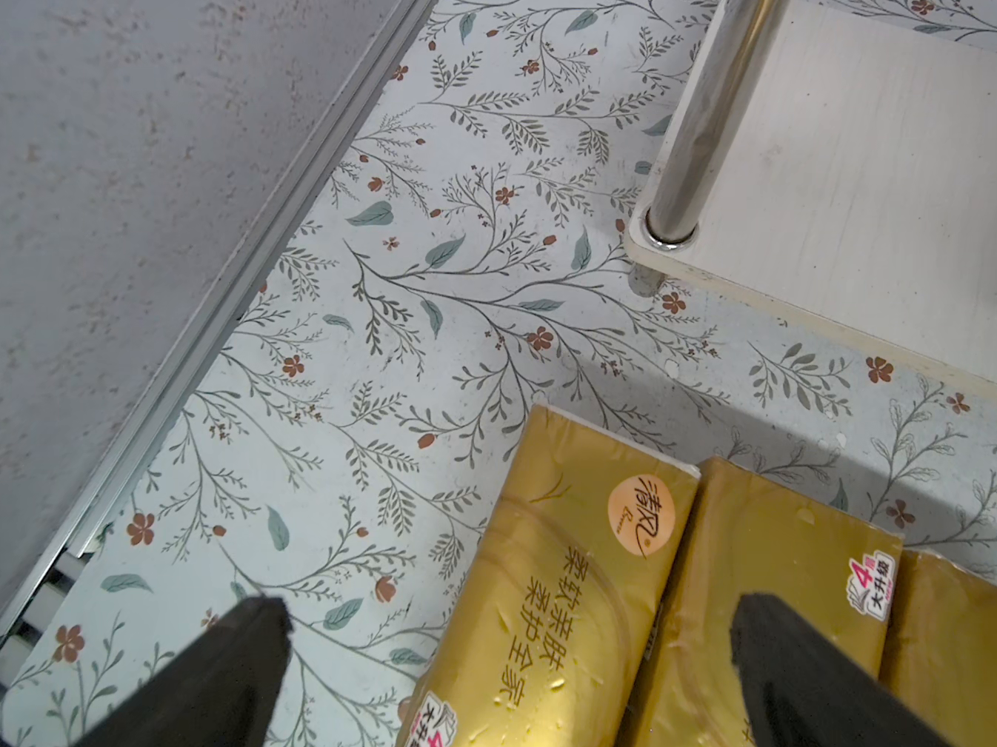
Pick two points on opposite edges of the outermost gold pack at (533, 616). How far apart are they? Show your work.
True span ≈ 7.7 cm
Endpoints: (460, 593), (640, 652)
Apparent span = √((640 - 460)² + (652 - 593)²) = 189 px
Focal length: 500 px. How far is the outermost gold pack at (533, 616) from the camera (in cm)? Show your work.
Distance = focal length × true span / apparent span = 500 × 7.7 / 189 = 20.4 cm
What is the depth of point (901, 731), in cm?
6.2
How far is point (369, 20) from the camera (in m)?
0.457
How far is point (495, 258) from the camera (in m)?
0.342
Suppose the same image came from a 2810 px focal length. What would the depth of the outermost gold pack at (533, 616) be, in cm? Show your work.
Distance = focal length × true span / apparent span = 2810 × 7.7 / 189 = 114.5 cm
